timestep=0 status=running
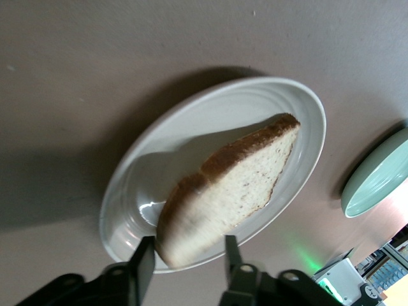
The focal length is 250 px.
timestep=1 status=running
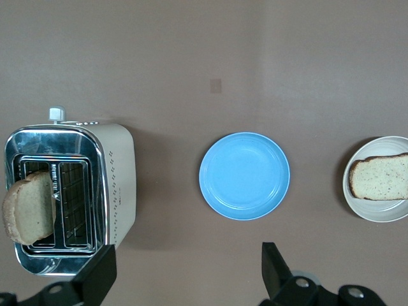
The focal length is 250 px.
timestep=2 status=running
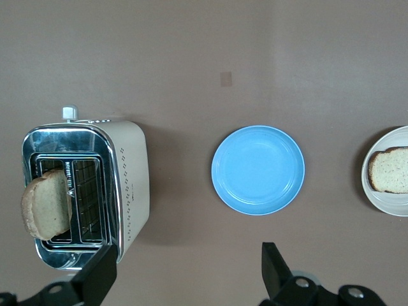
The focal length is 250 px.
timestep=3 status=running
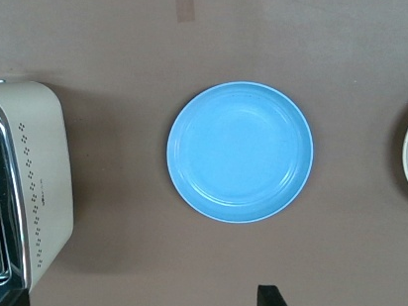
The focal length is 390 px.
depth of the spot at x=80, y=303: 599 millimeters
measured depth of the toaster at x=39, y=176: 417 millimeters
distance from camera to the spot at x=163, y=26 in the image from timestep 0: 127 millimeters
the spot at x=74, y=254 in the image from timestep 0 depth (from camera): 197 millimeters
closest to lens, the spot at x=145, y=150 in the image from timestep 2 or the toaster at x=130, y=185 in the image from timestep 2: the toaster at x=130, y=185 in the image from timestep 2
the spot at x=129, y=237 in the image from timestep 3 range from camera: 576 millimeters
